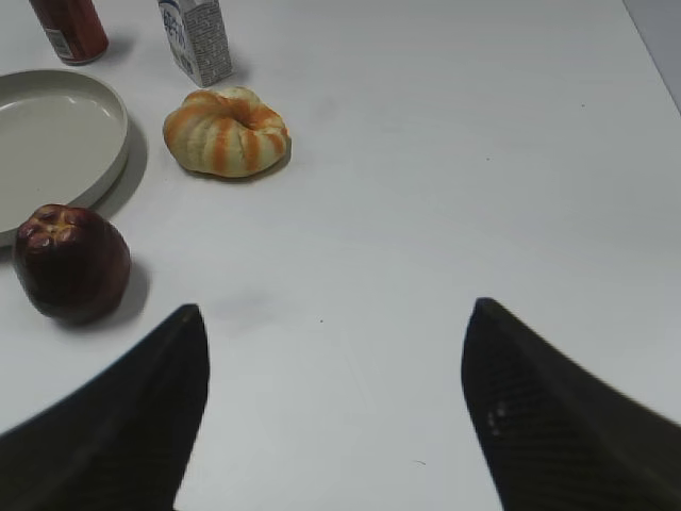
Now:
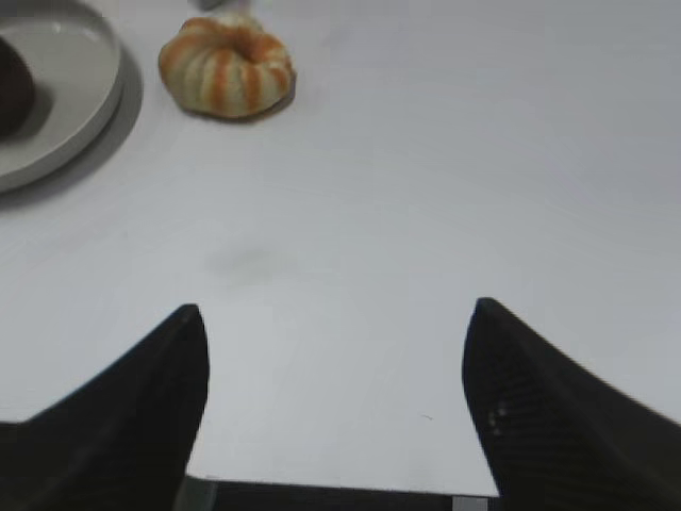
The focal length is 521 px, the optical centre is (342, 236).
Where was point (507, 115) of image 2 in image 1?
[485, 173]
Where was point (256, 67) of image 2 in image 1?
[255, 133]
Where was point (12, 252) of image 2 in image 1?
[17, 306]
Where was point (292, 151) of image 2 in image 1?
[287, 208]
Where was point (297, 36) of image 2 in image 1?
[292, 106]
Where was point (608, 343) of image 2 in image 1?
hidden
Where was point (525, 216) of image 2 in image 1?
[506, 264]
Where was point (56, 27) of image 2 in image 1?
[71, 99]
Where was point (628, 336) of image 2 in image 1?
[610, 375]
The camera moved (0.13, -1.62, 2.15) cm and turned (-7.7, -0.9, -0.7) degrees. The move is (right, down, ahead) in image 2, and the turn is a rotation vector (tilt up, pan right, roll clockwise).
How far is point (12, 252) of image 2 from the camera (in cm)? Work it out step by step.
In image 1: (17, 306)
Lens distortion: small
With the camera's turn undone = (17, 306) rotated by (7.7, 0.9, 0.7) degrees = (31, 231)
Shift in y = 231 − 252 = -21 px
Pixels from centre = 231 − 236 = -5 px
Depth = (focal length × move down − pixels from centre × move ahead) ÷ shift = (521 × (-1.62) − (-5) × 2.15) ÷ (-21) = (-844.02 − (-10.75)) ÷ (-21) = -833.27 ÷ (-21) = 39.7 cm
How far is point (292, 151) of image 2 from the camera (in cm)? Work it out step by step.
In image 1: (287, 208)
Lens distortion: small
With the camera's turn undone = (287, 208) rotated by (7.7, 0.9, 0.7) degrees = (295, 136)
Shift in y = 136 − 151 = -15 px
Pixels from centre = 136 − 236 = -100 px
Depth = (focal length × move down − pixels from centre × move ahead) ÷ shift = (521 × (-1.62) − (-100) × 2.15) ÷ (-15) = (-844.02 − (-215)) ÷ (-15) = -629.02 ÷ (-15) = 41.9 cm
